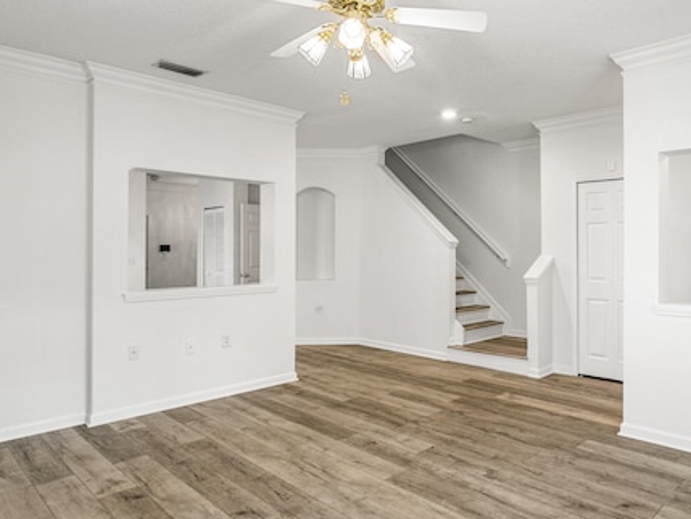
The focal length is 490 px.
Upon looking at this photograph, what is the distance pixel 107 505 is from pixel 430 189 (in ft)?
19.1

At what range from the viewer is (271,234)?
500 cm

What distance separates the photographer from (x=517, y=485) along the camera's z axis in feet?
8.65

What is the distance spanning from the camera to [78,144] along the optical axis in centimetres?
401

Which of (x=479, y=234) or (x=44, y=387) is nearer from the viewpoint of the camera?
(x=44, y=387)

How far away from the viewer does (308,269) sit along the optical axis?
24.0 feet

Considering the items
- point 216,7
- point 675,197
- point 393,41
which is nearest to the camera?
point 393,41

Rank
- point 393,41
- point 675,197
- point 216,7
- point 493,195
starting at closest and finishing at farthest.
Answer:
point 393,41
point 216,7
point 675,197
point 493,195

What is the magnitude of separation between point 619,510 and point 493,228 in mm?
4685

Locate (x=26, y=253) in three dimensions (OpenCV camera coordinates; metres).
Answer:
(-2.23, -0.04, 3.81)

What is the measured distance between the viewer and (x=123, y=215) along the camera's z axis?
4096 mm

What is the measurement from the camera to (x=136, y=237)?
6.19 m

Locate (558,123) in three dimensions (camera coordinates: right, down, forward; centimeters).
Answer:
(224, -143, 486)

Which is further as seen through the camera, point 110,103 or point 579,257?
point 579,257

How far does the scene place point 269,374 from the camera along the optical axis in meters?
4.93

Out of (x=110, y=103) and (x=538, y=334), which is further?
(x=538, y=334)

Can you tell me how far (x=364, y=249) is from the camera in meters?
6.73

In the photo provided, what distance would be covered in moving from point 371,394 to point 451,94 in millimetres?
2801

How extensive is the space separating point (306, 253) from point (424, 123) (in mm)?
2848

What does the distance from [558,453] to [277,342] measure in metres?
2.86

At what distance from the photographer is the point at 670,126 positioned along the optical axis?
302 centimetres

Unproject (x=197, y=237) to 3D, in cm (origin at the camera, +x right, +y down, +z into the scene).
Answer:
(-223, -34, 791)

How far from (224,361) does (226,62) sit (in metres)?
2.56
